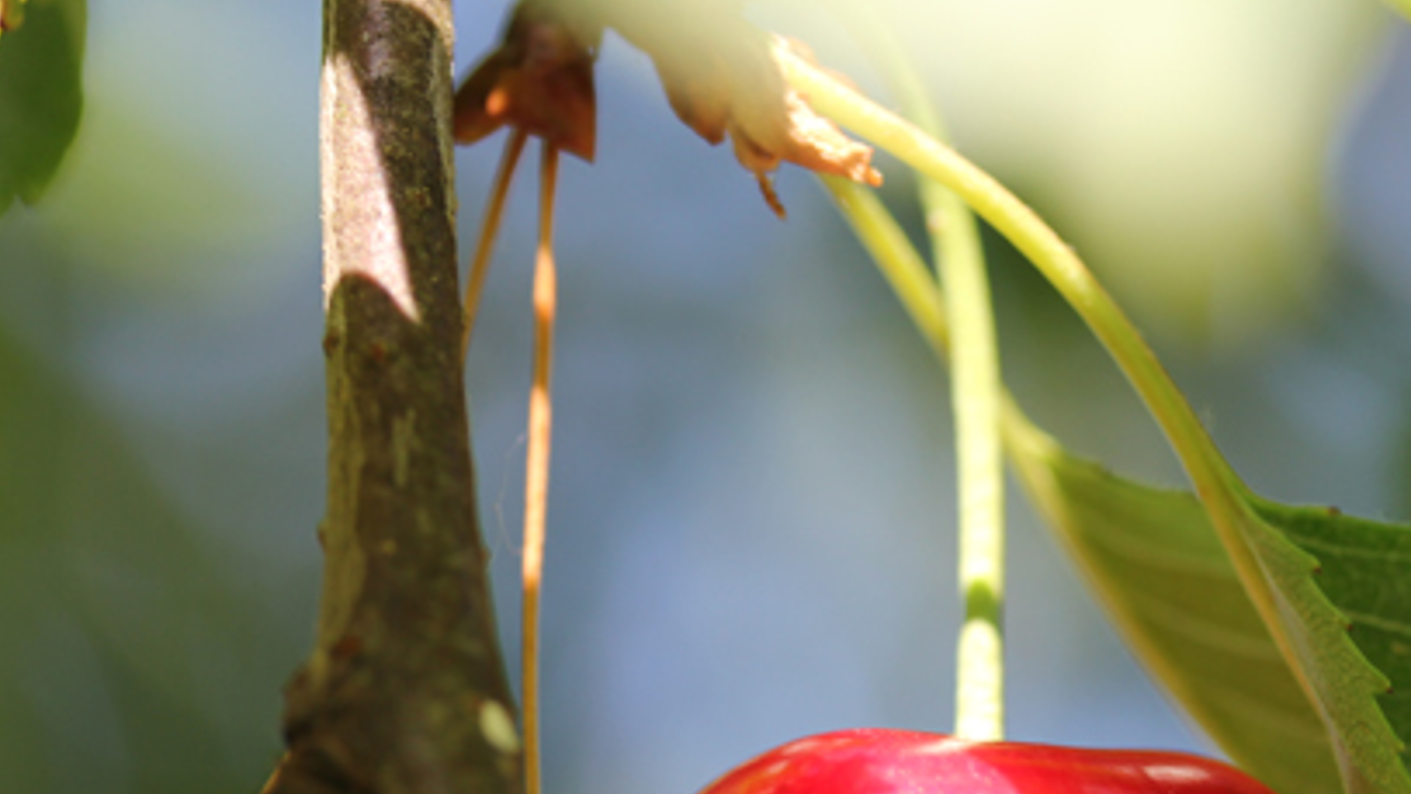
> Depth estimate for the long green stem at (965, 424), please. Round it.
I'd estimate 4 in.
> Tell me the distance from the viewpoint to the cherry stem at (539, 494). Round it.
Looks like 4 in.
